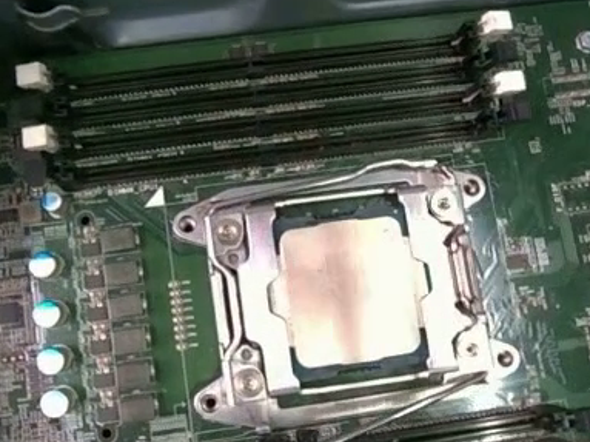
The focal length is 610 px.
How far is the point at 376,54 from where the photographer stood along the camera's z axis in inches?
8.13

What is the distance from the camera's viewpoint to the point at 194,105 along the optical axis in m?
0.197

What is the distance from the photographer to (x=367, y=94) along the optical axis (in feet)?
0.684

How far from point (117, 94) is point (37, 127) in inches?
1.25

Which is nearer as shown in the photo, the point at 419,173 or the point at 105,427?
the point at 105,427

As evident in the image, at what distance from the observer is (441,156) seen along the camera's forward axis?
0.681ft

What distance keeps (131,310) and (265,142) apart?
69mm

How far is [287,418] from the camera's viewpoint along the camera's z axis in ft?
0.611

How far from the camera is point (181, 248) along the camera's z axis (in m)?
0.193

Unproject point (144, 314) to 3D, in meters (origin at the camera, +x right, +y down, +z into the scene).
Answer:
(-0.047, 0.029, 0.187)

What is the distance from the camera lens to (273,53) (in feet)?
0.669

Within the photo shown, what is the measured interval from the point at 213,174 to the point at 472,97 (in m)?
0.089

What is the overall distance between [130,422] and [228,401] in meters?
0.031

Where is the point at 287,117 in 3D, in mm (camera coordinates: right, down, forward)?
(-3, -34, 200)

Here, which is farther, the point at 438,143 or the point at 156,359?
the point at 438,143

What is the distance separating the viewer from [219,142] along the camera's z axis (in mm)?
200

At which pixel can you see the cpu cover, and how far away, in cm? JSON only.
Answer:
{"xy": [244, 301], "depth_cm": 18.7}
